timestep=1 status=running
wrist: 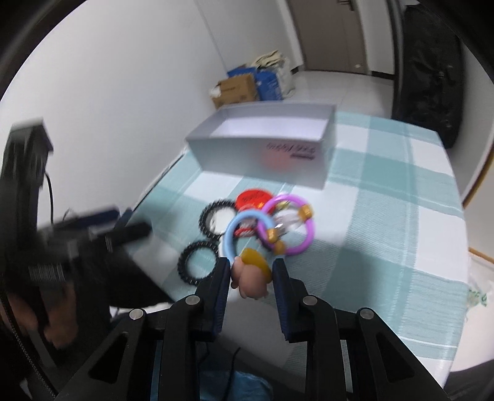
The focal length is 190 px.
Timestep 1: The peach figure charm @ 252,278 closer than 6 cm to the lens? No
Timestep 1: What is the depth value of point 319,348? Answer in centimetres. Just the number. 4.7
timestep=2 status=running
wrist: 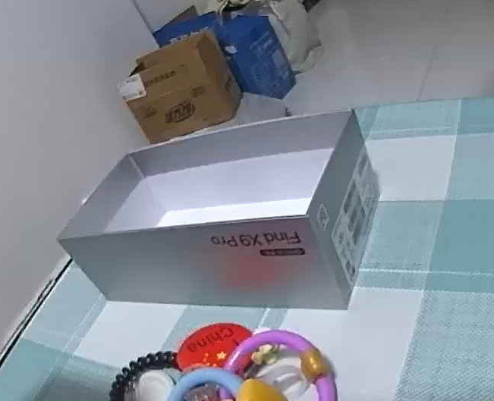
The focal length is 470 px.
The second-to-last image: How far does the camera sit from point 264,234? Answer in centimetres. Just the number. 15.8
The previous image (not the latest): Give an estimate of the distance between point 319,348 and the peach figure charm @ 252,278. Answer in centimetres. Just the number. 5.9
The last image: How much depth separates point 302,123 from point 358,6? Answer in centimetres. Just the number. 181.9
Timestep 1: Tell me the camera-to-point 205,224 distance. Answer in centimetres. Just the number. 20.3
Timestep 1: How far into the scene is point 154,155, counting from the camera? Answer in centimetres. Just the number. 92.5
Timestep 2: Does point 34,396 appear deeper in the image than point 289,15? No
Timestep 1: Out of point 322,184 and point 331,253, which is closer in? point 331,253
